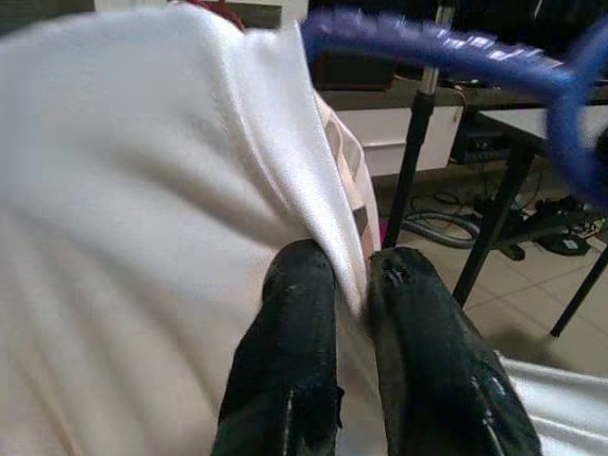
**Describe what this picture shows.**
A gripper with black fingers is at a piece of white fabric, with a blurry blue tube-like object above it and dark table legs and cables on a tiled floor behind.

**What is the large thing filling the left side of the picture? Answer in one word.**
Cloth

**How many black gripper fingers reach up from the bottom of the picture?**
Two

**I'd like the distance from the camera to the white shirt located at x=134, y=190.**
105 mm.

